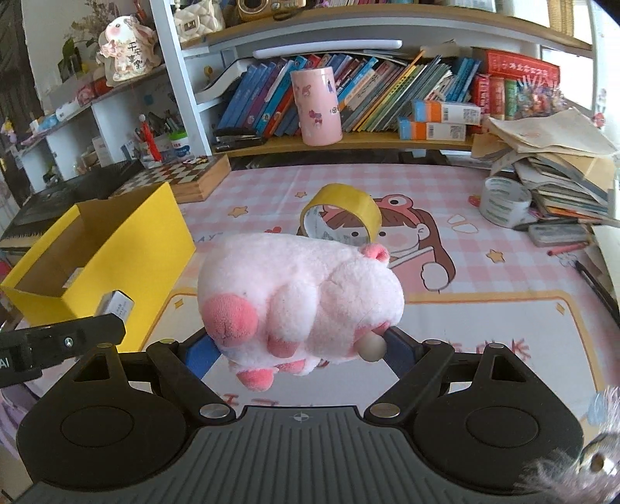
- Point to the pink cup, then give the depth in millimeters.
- (317, 107), 507 mm
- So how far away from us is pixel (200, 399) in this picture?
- 60 mm
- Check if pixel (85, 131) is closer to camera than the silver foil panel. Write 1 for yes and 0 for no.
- not found
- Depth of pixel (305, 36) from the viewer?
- 537 mm
